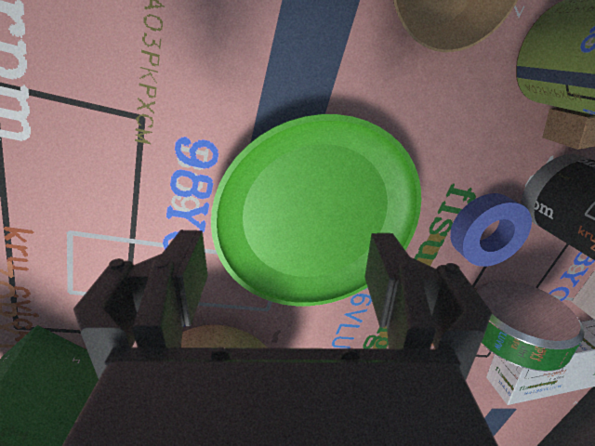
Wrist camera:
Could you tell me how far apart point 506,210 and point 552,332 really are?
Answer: 10.7 cm.
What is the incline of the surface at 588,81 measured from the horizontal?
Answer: 90°.
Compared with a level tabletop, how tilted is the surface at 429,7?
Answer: 0°.
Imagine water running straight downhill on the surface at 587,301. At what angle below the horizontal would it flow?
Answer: 90°.
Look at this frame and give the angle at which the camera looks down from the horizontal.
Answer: 60°.
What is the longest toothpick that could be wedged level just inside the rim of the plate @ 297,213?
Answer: 15.4 cm.
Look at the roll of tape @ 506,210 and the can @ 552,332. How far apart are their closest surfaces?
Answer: 3.2 cm.
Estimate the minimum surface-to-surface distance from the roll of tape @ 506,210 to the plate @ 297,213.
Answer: 4.4 cm.
